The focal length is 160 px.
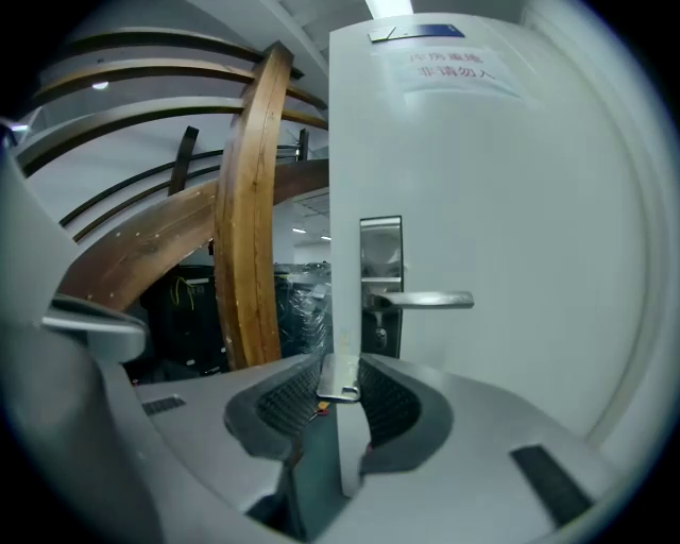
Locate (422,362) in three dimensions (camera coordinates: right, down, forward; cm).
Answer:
(13.6, 15.3, 23.4)

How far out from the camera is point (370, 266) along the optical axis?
0.844 feet

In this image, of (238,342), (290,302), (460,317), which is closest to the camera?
(460,317)

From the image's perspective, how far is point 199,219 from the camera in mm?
405

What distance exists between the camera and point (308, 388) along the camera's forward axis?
8.6 centimetres

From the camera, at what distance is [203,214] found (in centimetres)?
41.6

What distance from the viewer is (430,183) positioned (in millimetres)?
216

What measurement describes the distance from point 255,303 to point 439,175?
21.73 inches

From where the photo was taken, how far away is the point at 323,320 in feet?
3.326

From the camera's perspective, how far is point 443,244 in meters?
0.216

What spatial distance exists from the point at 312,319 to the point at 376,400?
926 millimetres

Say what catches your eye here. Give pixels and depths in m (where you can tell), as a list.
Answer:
- lock plate (381,286): 0.251 m
- key (323,411)

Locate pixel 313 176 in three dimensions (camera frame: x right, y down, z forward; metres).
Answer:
(-0.184, -0.638, 0.976)

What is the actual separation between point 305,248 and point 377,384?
3.222 m

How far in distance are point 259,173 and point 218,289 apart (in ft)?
1.334

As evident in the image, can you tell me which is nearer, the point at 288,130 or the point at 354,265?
the point at 354,265

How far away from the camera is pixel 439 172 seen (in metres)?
0.208

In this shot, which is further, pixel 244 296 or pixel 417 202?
pixel 244 296
